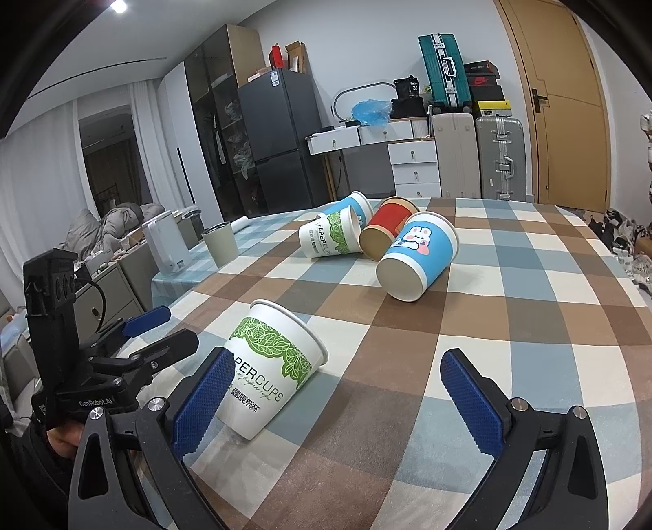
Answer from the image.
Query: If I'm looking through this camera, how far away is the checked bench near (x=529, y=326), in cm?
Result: 18.2
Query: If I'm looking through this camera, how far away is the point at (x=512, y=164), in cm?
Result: 138.1
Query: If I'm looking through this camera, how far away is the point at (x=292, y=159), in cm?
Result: 201.0
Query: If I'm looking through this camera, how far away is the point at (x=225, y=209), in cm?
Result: 294.0
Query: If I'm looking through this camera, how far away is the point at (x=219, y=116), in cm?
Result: 219.0
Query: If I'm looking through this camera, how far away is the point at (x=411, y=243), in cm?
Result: 24.7
